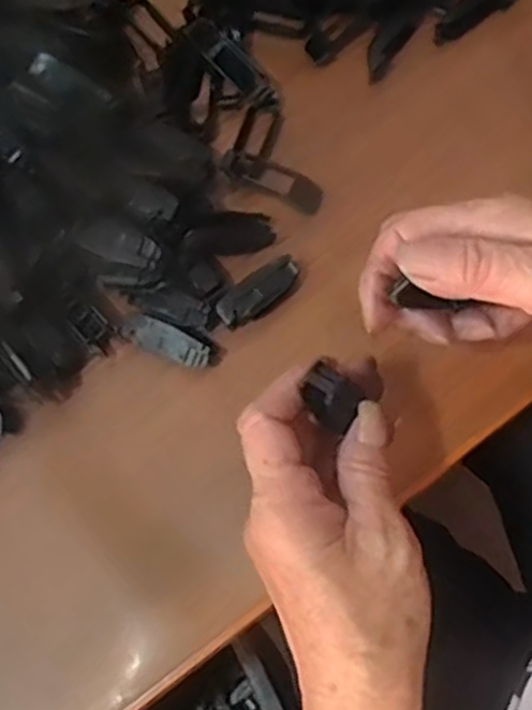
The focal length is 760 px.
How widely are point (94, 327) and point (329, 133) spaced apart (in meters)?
0.17

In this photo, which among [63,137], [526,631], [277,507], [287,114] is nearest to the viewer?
[277,507]

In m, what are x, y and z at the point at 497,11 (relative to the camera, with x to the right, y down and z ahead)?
(0.138, -0.206, 0.453)

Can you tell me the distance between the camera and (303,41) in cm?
45.8

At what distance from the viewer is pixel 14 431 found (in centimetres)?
40.1

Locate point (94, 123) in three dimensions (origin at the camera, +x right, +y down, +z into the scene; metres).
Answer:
(-0.091, -0.124, 0.419)

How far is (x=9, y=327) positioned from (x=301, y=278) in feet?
0.50

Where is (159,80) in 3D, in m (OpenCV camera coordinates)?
(-0.061, -0.158, 0.448)

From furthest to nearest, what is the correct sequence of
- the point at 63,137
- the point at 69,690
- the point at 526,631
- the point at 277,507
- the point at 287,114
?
1. the point at 526,631
2. the point at 287,114
3. the point at 63,137
4. the point at 69,690
5. the point at 277,507

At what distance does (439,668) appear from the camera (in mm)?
540

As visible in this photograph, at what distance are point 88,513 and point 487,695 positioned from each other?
32.1cm

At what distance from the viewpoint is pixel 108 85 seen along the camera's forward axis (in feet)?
1.46

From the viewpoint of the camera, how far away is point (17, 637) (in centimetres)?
37.9

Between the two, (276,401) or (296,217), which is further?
(296,217)

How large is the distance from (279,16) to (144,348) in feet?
0.73

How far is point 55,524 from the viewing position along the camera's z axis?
15.47 inches

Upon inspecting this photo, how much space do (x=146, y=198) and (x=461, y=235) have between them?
7.37 inches

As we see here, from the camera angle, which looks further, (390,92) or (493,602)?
(493,602)

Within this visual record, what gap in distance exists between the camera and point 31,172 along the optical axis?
397 mm

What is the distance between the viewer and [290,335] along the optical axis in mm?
406

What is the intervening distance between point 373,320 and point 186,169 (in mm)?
167

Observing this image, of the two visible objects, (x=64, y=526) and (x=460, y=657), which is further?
(x=460, y=657)

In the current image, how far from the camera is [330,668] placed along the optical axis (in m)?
0.26
